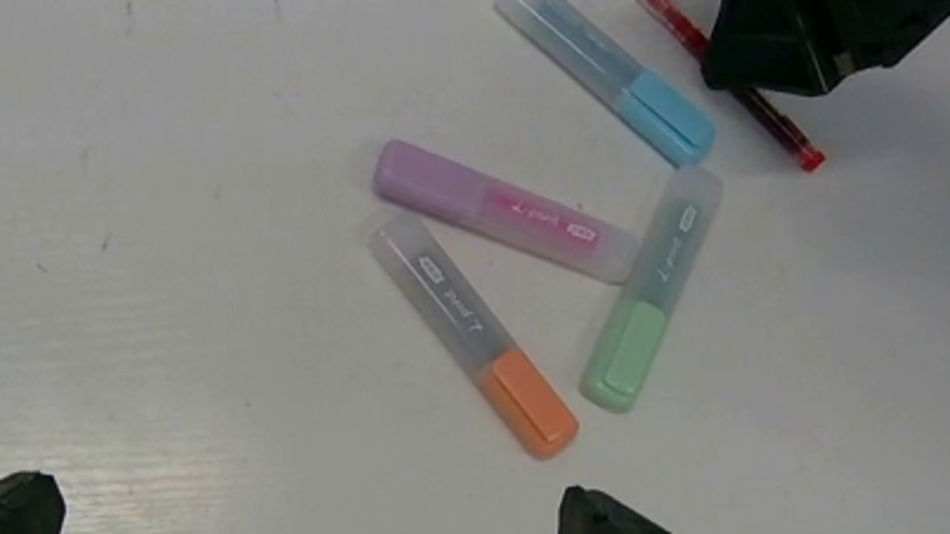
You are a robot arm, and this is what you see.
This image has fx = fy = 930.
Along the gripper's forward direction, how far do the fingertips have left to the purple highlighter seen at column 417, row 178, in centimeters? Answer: Looks like 23 centimeters.
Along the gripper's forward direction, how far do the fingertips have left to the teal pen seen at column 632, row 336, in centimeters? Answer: Looks like 19 centimeters.
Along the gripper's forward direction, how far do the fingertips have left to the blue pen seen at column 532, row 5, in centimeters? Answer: Looks like 32 centimeters.
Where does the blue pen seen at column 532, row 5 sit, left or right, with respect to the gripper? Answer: My answer: right.
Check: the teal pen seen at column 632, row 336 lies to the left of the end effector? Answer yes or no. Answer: no
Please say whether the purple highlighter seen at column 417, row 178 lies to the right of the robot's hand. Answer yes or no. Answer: yes
